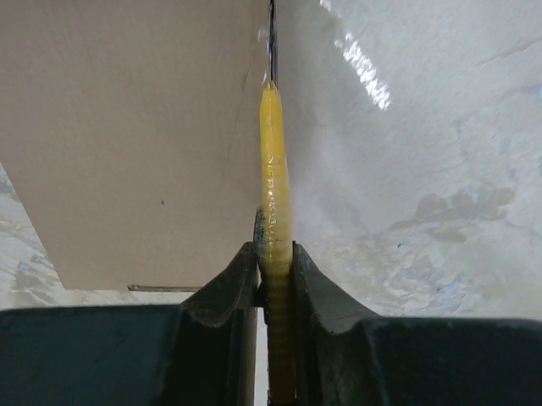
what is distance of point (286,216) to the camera Roughly 110 millimetres.
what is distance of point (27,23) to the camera Roughly 122 millimetres.
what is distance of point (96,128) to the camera Roughly 144 millimetres.
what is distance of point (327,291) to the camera Roughly 90 millimetres.
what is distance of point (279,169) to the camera Roughly 108 millimetres.
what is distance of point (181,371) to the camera Roughly 40 millimetres.
